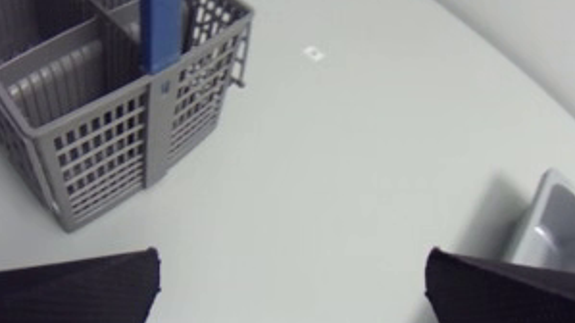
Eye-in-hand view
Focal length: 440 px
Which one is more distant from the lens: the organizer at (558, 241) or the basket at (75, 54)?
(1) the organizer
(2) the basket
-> (1)
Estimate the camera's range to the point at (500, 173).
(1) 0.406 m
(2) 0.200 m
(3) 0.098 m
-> (1)
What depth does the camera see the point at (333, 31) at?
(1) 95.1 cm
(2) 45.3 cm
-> (2)
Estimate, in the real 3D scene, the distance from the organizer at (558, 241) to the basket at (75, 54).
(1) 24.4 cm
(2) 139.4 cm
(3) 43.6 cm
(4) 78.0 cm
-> (3)
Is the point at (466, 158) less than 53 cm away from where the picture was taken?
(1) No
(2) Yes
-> (2)
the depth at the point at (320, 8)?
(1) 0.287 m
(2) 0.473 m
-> (2)
